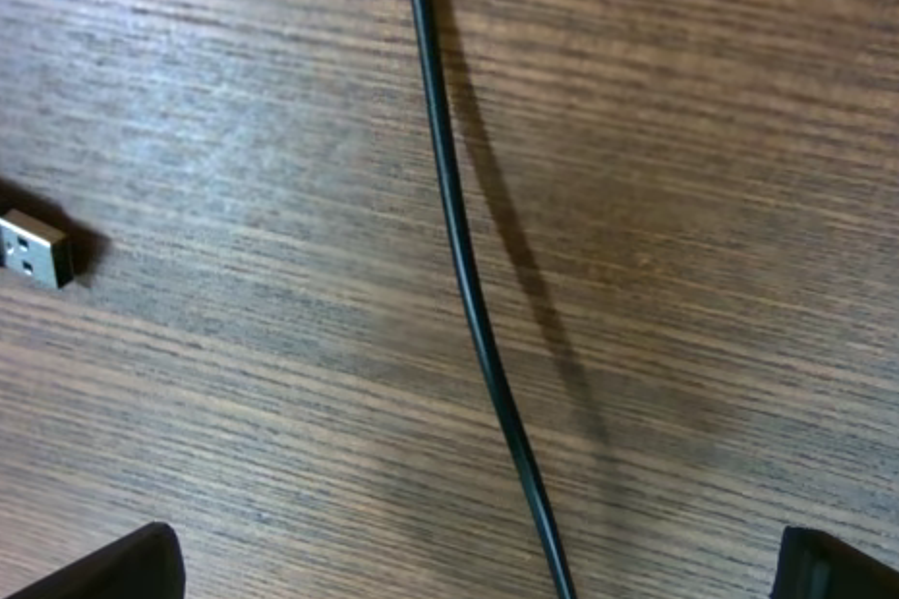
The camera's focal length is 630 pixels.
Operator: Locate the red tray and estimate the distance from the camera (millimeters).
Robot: Not found
